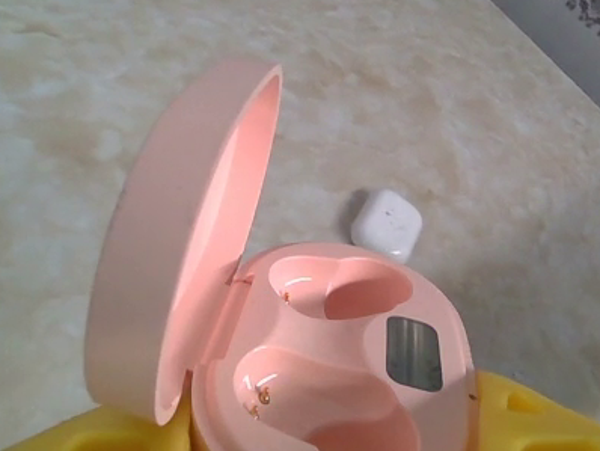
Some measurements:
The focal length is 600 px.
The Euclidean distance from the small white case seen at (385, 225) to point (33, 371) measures 0.23 m.
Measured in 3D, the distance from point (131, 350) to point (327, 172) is 0.38 m.
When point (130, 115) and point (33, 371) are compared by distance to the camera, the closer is point (33, 371).
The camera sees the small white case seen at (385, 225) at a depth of 0.40 m.
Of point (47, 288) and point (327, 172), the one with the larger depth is point (327, 172).
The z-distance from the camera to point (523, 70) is 0.69 m.
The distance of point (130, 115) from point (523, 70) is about 0.49 m.
